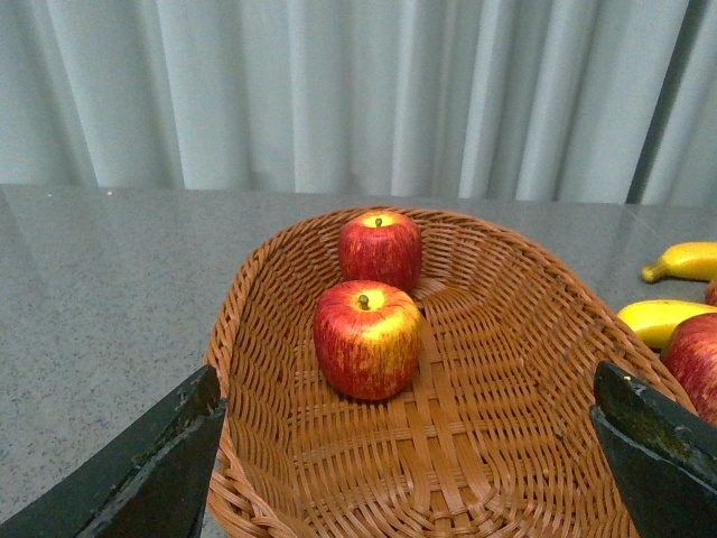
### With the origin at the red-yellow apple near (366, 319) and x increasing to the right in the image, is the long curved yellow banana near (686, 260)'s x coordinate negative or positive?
positive

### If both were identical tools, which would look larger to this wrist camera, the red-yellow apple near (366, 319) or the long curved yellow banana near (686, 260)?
the red-yellow apple

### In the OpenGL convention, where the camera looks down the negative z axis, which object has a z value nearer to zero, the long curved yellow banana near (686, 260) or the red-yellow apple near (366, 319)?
the red-yellow apple

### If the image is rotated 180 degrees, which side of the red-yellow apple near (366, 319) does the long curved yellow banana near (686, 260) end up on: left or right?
left

